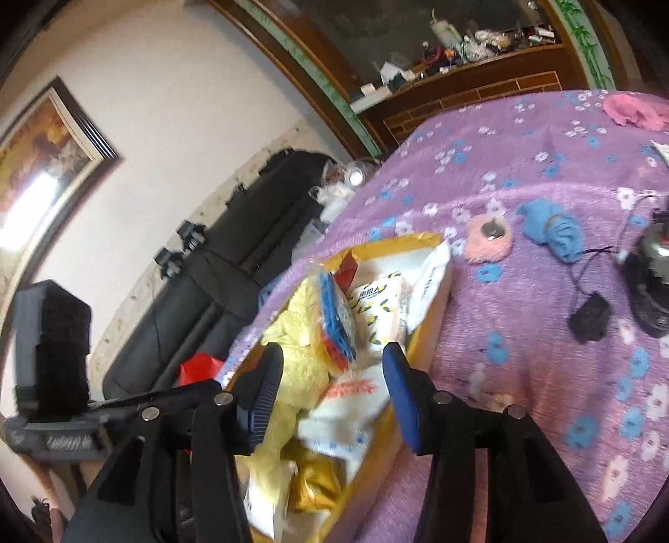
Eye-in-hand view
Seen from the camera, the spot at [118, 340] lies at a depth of 38.6in.
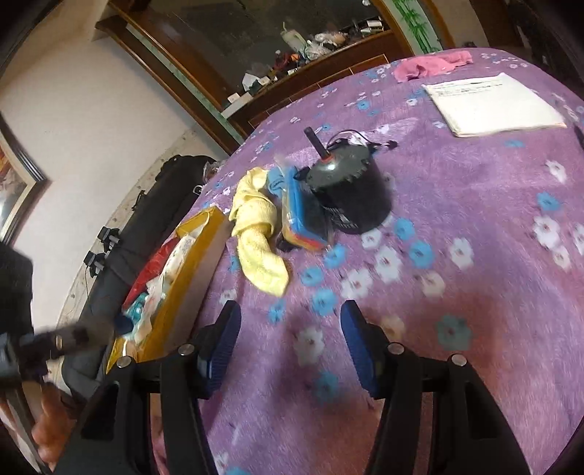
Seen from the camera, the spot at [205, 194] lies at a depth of 21.2in.
